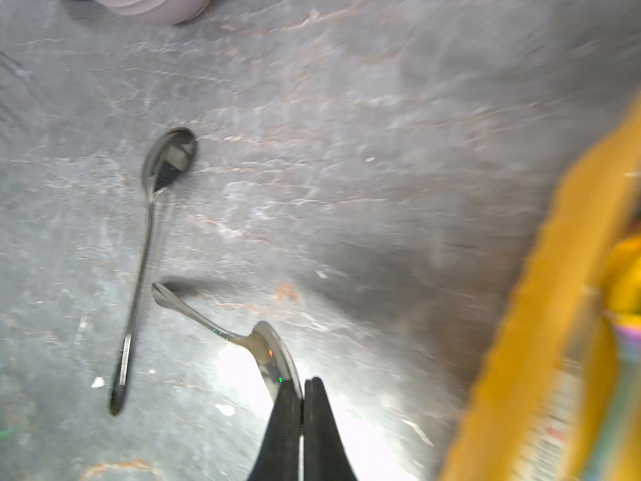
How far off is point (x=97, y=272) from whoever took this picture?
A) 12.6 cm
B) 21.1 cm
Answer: B) 21.1 cm
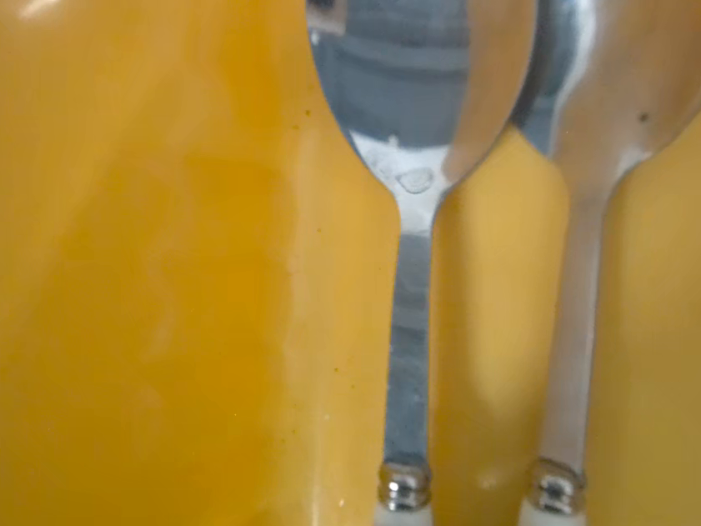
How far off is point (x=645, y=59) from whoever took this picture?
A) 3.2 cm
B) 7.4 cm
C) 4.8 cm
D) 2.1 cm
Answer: B) 7.4 cm
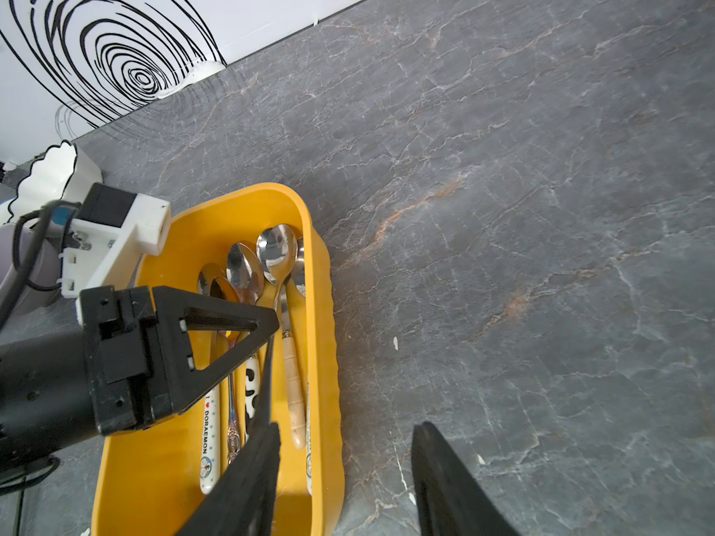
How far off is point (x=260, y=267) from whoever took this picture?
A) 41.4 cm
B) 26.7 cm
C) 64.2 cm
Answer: B) 26.7 cm
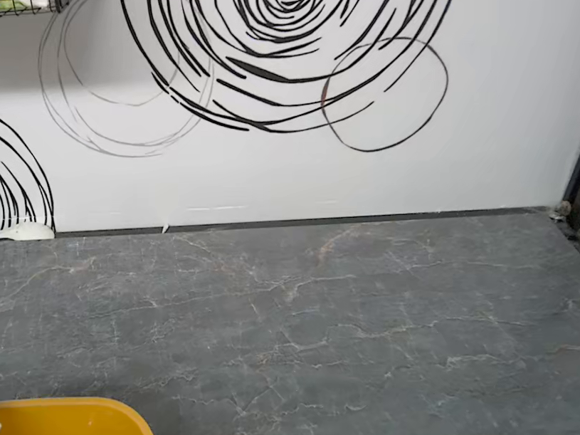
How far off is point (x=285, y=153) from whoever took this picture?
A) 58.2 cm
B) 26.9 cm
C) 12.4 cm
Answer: A) 58.2 cm
